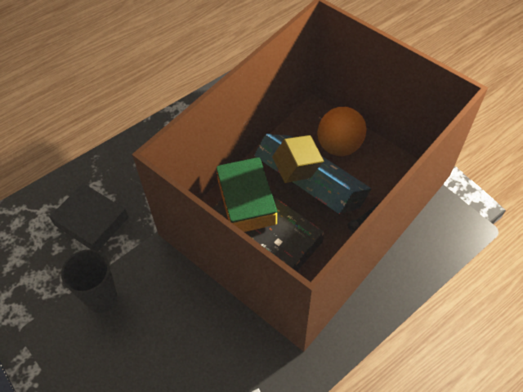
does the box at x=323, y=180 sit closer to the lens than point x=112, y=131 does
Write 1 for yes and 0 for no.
1

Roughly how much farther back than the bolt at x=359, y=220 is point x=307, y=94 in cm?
15.0

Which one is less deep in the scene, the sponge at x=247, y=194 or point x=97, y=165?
sponge at x=247, y=194

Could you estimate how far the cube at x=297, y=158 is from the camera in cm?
89.4

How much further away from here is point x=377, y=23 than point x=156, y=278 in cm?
117.1

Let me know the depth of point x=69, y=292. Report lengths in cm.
94.7

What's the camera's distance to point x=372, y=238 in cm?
81.3

